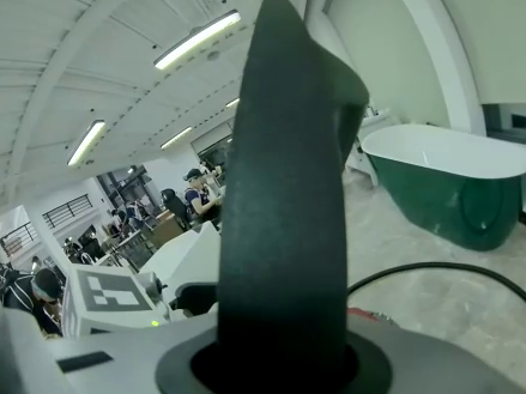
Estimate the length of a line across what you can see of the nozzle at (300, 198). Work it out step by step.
Physical size ≈ 4.2 cm
Edge pixels: (227, 192), (343, 202)
Size in the image = √((343 − 227)² + (202 − 192)²) = 116 px
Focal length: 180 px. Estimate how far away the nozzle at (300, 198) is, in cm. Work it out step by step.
Depth = focal length × physical size / size in the image = 180 × 4.2 / 116 = 6.5 cm
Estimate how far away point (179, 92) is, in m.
3.031
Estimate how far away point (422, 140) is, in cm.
125.9
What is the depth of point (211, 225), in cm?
184.5
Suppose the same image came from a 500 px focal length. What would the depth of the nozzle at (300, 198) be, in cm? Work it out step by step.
Depth = focal length × physical size / size in the image = 500 × 4.2 / 116 = 18.1 cm
